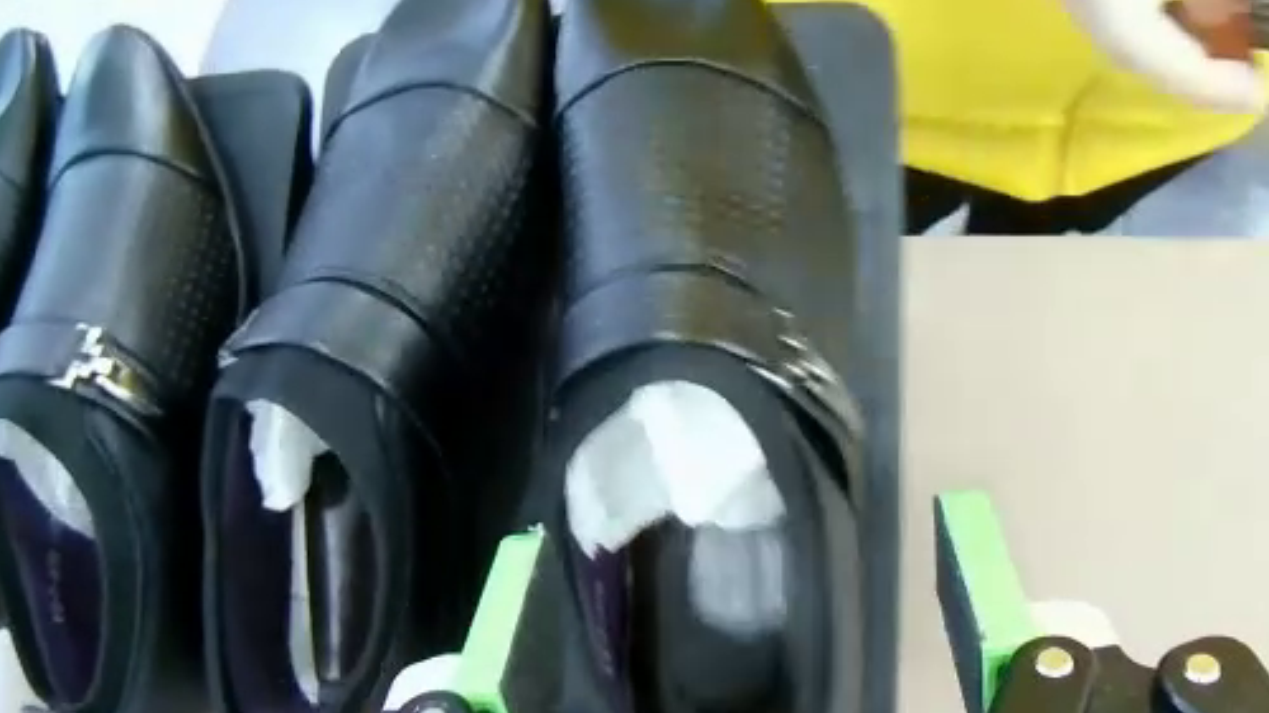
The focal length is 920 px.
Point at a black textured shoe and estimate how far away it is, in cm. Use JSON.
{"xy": [706, 422], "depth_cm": 20.7}
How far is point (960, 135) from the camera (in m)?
0.53
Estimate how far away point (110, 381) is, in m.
0.24
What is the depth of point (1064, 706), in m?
0.09
